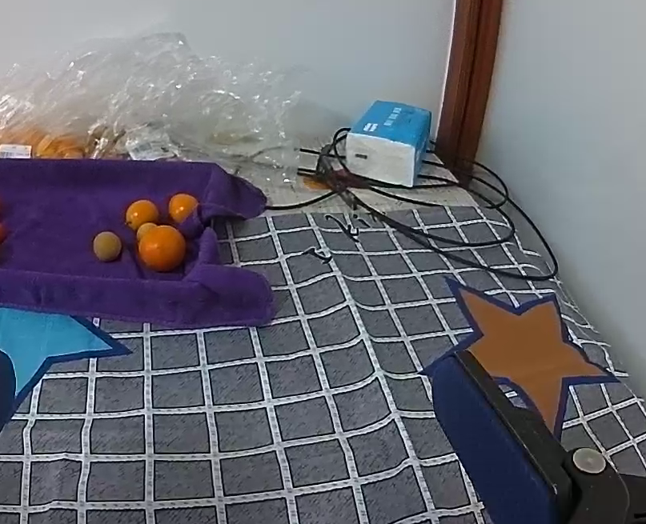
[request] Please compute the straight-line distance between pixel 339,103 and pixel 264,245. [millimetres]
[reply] 327 mm
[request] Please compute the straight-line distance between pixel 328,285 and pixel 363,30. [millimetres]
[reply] 413 mm
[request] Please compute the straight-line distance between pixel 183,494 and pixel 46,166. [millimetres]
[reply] 414 mm
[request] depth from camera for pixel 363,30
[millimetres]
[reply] 651 mm
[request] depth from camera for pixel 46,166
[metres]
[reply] 0.497 m
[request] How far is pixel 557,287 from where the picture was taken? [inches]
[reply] 20.0 in
